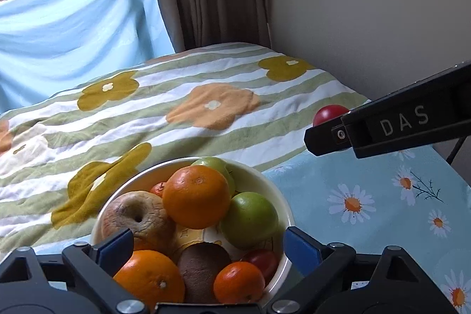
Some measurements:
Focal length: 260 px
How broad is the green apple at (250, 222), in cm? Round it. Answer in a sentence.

It measures about 5cm.

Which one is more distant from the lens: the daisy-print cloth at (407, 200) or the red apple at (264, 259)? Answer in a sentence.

The daisy-print cloth is the more distant one.

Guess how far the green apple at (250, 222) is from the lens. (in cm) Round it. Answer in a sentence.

It's 22cm away.

